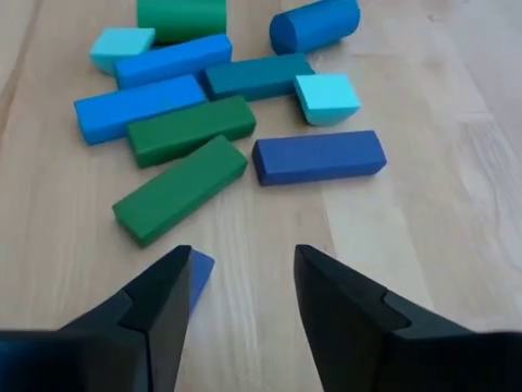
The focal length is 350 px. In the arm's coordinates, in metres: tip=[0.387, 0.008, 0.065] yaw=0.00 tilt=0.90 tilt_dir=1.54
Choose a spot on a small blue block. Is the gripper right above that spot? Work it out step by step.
Small blue block: at (199, 273)
Going straight down, the gripper lands at: (226, 313)
Error right in the image ≈ -0.013 m
Error up in the image ≈ 0.016 m
Image right, in the arm's axes = (cos(yaw), sin(yaw)) = (cos(0.00), sin(0.00)) = (1.000, 0.000)
Image up, in the arm's axes = (-sin(yaw), cos(yaw)) = (0.000, 1.000)
Move = error right · image right + error up · image up = -0.013 · (1.000, 0.000) + 0.016 · (0.000, 1.000) = (-0.013, 0.016) m
New position = tip + move = (0.387, 0.008) + (-0.013, 0.016) = (0.374, 0.024) m
Distance to move = √((-0.013)² + 0.016²) = 0.021 m
Lined up (within 0.02 m)? 0.021 ≥ 0.02, so no
